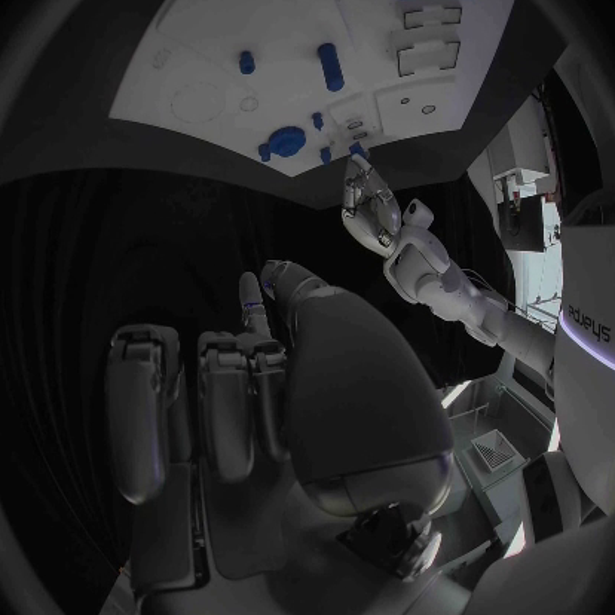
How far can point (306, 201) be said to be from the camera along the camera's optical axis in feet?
2.37

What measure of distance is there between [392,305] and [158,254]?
1158mm

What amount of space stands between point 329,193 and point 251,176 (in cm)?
35.5

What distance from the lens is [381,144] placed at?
0.35 meters

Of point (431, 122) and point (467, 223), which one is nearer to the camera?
point (431, 122)

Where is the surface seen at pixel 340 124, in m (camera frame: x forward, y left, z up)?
(0.261, -0.054, 0.231)

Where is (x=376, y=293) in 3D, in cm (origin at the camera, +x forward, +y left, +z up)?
(109.7, -39.4, 6.5)

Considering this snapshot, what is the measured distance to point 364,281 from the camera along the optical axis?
110.0 centimetres

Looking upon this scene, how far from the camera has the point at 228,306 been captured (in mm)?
802

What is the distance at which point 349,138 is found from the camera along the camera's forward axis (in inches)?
12.12

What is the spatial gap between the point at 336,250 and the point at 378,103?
87.0cm

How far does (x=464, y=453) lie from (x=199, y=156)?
11.369 feet

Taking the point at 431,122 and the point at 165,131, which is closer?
the point at 165,131

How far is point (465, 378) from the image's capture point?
1.22 meters

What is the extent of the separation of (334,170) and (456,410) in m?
3.10

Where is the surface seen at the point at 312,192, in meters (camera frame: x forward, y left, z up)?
(0.624, -0.019, 0.307)

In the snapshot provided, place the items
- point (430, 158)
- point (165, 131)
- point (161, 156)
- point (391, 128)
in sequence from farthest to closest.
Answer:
point (430, 158)
point (391, 128)
point (161, 156)
point (165, 131)

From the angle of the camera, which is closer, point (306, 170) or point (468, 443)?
point (306, 170)

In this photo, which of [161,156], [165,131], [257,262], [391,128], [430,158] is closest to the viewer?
[165,131]

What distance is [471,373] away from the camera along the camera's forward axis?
1.22 m

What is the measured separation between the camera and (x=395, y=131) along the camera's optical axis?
0.29 m

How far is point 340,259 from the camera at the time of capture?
1.09m

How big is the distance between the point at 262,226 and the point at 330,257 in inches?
15.66
